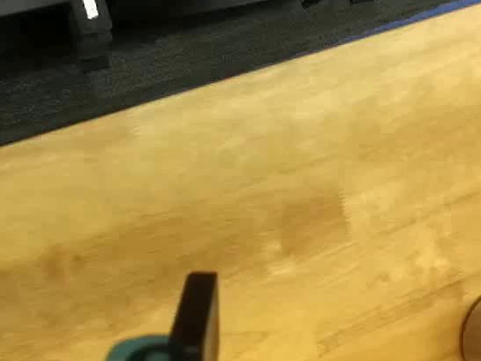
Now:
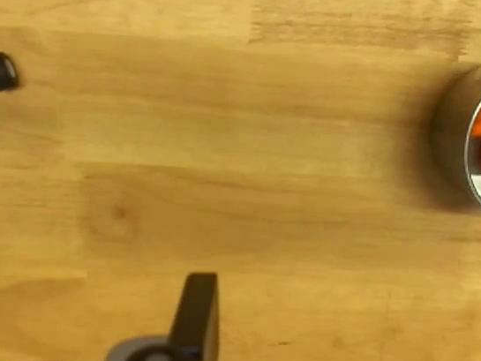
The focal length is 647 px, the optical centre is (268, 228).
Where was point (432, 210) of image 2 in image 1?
out of view
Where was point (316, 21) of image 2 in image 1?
[359, 321]
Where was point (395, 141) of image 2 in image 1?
out of view
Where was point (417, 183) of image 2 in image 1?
out of view
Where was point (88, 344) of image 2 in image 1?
out of view
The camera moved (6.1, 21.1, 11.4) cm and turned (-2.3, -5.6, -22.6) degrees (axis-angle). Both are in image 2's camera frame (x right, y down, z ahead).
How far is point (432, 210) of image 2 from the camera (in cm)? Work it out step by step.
Same point in image 1: out of view, so can't triangulate
Estimated depth ≈ 43.1 cm
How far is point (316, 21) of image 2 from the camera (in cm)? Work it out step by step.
Same point in image 1: (359, 321)
Lens distortion: small
With the camera's turn undone = (359, 321) rotated by (2.3, 5.6, 22.6) degrees = (384, 337)
Parallax in y = 337 - 21 = 316 px
Pixels from centre = 337 - 228 = 109 px
Depth = (focal length * move down - pixels from centre * move ahead) / parallax = (647 * 21.1 - 109 * 11.4) / 316 = (13651.7 - 1242.6) / 316 = 12409.1 / 316 = 39.3 cm
